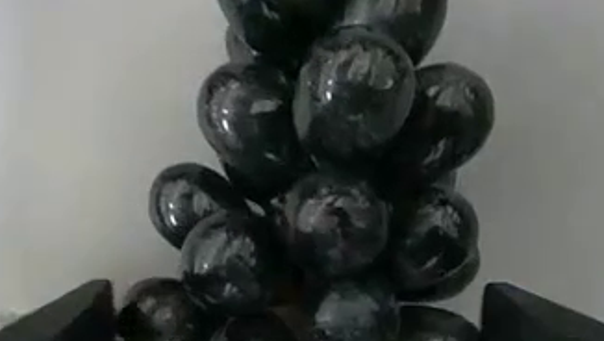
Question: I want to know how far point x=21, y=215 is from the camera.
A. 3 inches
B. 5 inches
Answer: B

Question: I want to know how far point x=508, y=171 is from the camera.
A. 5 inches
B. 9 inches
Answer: A

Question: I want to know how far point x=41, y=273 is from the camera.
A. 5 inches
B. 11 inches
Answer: A

